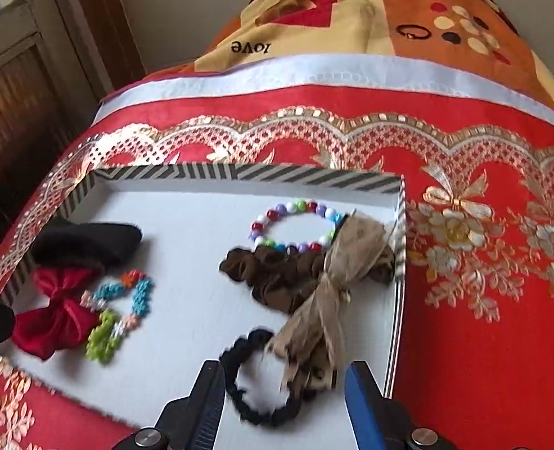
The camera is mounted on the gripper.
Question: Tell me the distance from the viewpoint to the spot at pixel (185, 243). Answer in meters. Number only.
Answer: 0.293

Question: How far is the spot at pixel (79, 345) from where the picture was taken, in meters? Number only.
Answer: 0.232

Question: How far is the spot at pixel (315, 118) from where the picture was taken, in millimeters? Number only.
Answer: 348

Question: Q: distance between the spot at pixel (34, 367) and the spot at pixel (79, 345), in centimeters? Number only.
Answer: 5.3

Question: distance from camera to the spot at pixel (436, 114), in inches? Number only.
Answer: 13.1

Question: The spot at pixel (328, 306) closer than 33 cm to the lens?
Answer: Yes.

